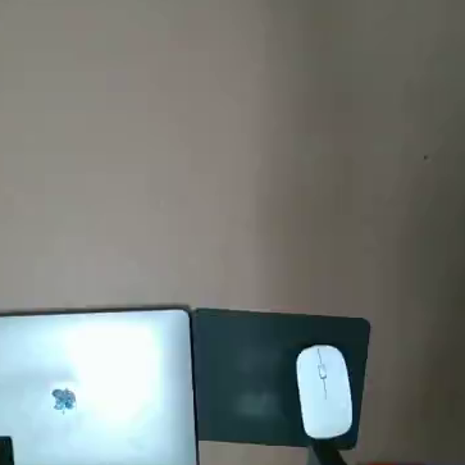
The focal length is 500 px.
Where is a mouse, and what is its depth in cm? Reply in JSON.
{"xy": [326, 404], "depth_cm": 56.7}
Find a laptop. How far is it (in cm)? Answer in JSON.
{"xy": [90, 391], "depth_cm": 59.1}
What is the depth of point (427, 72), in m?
0.53
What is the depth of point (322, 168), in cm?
55.3
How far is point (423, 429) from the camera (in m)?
0.59
